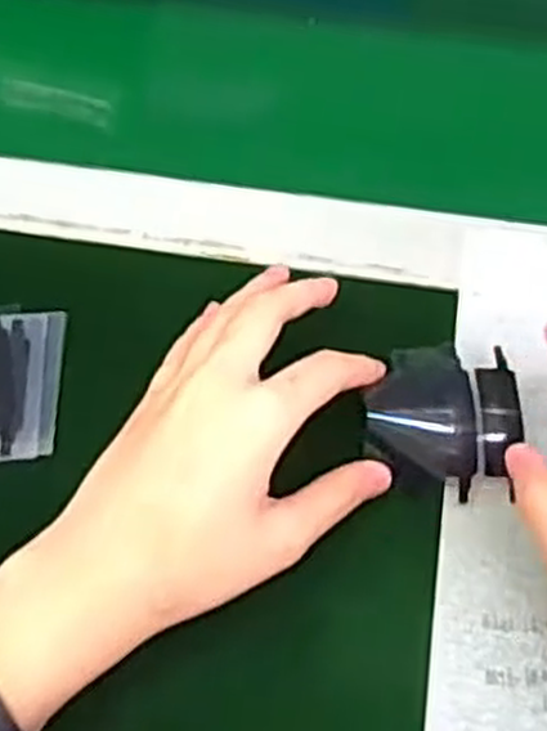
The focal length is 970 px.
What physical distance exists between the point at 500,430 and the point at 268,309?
0.348ft

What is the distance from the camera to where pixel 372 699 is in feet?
1.174

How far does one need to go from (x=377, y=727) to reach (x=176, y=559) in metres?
0.092

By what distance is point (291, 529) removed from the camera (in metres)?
0.355

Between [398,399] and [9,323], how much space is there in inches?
6.71

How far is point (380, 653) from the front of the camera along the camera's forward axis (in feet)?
1.192

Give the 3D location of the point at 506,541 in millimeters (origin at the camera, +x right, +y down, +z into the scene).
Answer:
(90, 65, 387)

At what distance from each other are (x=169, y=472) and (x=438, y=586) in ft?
0.380

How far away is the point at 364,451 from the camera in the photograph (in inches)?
15.00

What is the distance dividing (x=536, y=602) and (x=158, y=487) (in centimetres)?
15.0

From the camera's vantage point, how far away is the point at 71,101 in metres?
0.636

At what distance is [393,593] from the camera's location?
374 millimetres

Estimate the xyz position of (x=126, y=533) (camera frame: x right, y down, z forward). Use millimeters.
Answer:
(-46, 51, 327)

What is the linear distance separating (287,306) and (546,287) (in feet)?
0.439

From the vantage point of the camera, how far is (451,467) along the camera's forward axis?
0.390 m

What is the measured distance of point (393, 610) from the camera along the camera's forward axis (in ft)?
1.218

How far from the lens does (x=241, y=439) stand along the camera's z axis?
345 mm

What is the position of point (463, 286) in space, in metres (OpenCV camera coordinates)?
(0.087, -0.036, 0.440)
